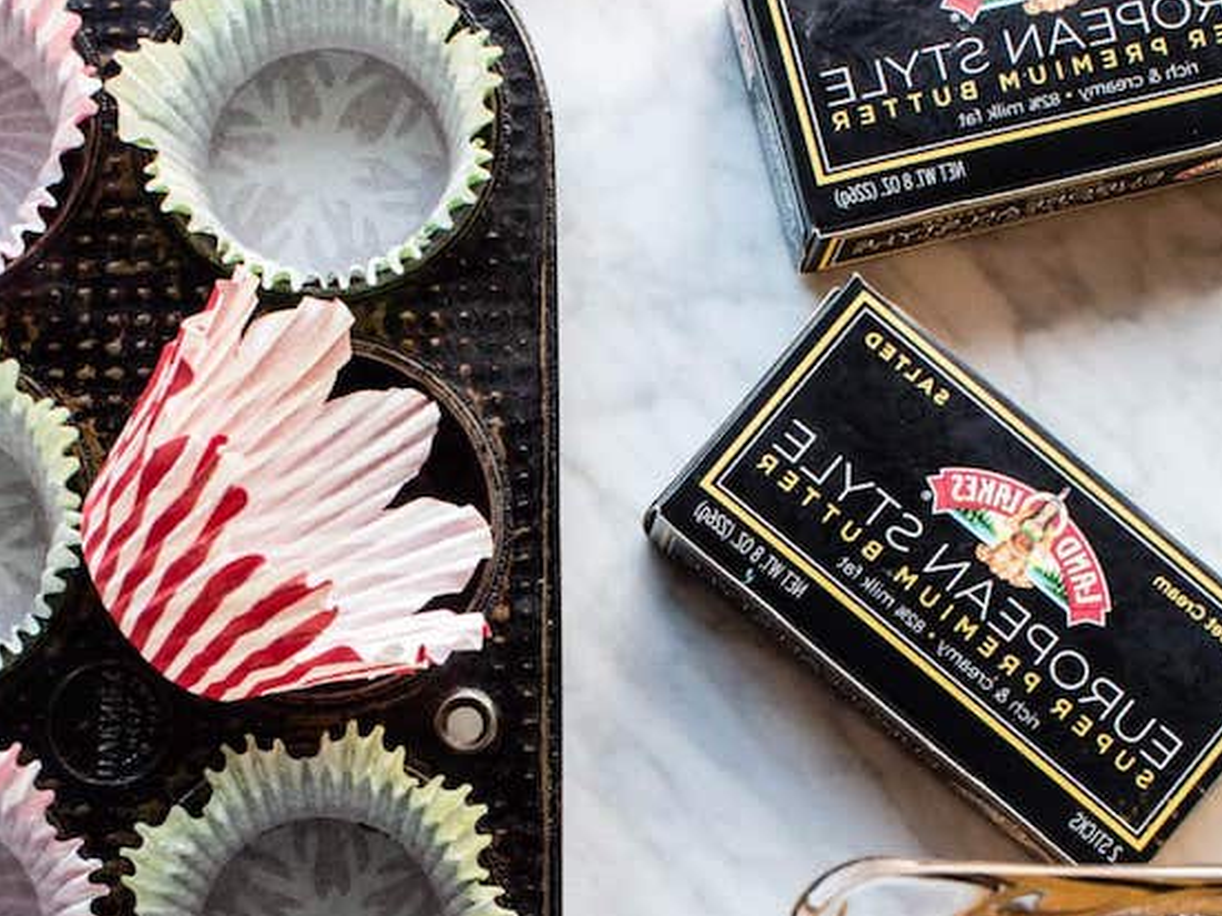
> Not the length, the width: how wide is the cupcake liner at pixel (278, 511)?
Approx. 2.8 inches
